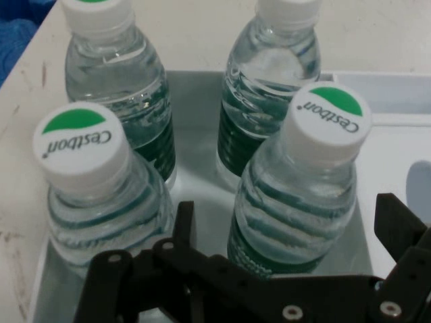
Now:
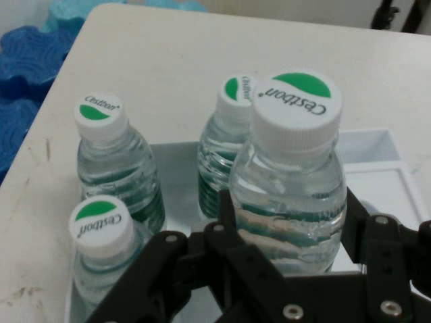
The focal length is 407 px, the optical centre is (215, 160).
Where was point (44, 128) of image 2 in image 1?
[41, 50]
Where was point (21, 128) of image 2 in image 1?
[16, 51]
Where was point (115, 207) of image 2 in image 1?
[103, 120]
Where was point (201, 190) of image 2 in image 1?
[222, 131]
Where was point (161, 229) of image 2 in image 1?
[169, 176]
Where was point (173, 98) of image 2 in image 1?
[195, 29]
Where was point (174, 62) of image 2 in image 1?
out of view
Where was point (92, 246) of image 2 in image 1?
[63, 173]
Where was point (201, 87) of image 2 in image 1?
[229, 19]
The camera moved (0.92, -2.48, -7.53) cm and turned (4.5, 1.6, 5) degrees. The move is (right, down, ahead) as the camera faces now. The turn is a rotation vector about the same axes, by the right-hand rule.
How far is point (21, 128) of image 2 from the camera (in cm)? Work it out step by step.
In image 1: (16, 51)
Lens distortion: small
Corrected for the turn = (16, 51) rotated by (-4.5, -1.6, -5) degrees = (-2, 101)
Shift in y = 101 − 128 = -27 px
Pixels from centre = 101 − 160 = -59 px
Depth = (focal length × move down − pixels from centre × move ahead) / shift = (407 × (-2.48) − (-59) × (-7.53)) / (-27) = (-1009.36 − 444.27) / (-27) = -1453.63 / (-27) = 53.8 cm
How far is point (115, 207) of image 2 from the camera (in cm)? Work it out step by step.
In image 1: (103, 120)
Lens distortion: small
Corrected for the turn = (103, 120) rotated by (-4.5, -1.6, -5) degrees = (89, 162)
Shift in y = 162 − 207 = -45 px
Pixels from centre = 162 − 160 = 2 px
Depth = (focal length × move down − pixels from centre × move ahead) / shift = (407 × (-2.48) − 2 × (-7.53)) / (-45) = (-1009.36 − (-15.06)) / (-45) = -994.3 / (-45) = 22.1 cm
